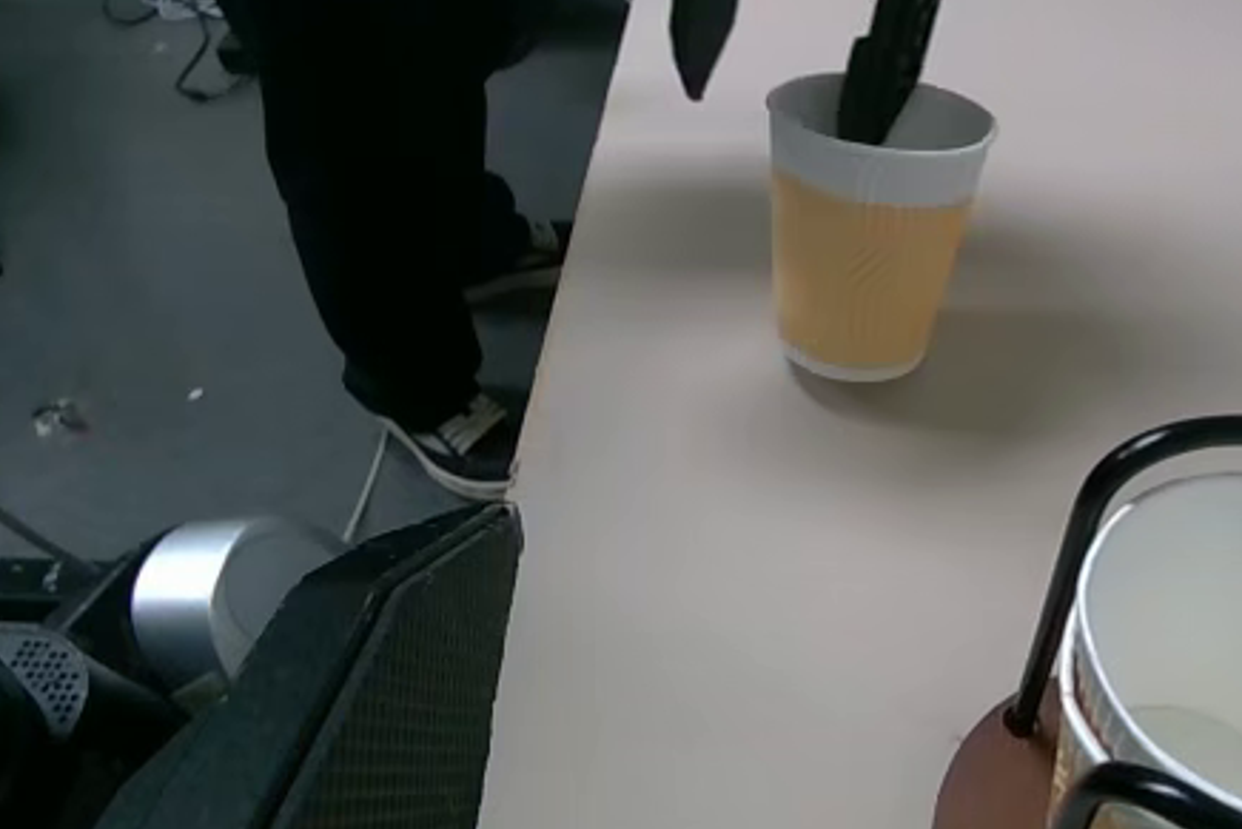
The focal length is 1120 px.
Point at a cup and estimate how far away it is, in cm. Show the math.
Position in the image: (867, 215)
Opposite edges: (776, 227), (964, 227)
Size in pixels = 964 − 776 = 188 px
Real size ≈ 6.0 cm
Depth = focal length × real size / size in pixels = 1120 × 6.0 / 188 = 35.7 cm
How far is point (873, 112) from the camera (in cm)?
35.3
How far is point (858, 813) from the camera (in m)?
0.293
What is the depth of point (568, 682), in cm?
32.1
